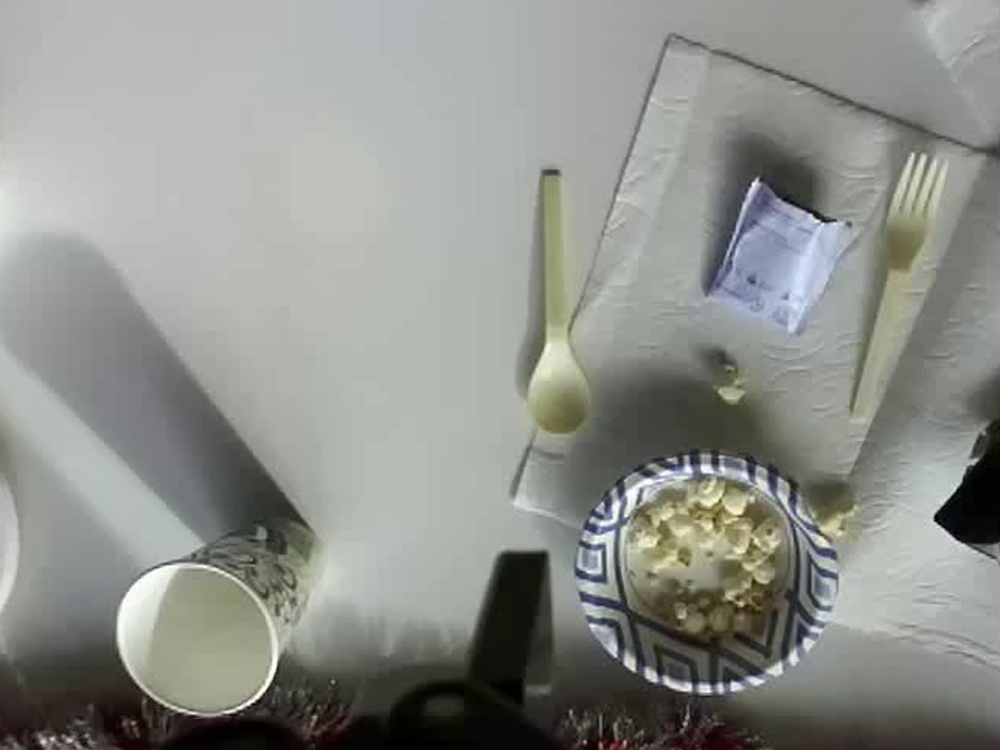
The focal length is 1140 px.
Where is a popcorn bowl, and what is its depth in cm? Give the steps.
Pixel: (607, 601)
Edges: (584, 609), (826, 537)
Size in pixels = √((826 - 584)² + (609 - 537)²) = 252 px
True size ≈ 14.5 cm
Depth = focal length · true size / size in pixels = 1140 · 14.5 / 252 = 65.6 cm
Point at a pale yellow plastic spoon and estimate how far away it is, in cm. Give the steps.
Pixel: (558, 381)
Edges: (557, 170), (557, 435)
Size in pixels = 435 - 170 = 265 px
True size ≈ 15.0 cm
Depth = focal length · true size / size in pixels = 1140 · 15.0 / 265 = 64.5 cm
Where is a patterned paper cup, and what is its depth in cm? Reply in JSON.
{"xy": [266, 578], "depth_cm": 62.1}
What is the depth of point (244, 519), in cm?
70.7
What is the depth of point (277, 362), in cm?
67.4
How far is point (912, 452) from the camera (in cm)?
65.4
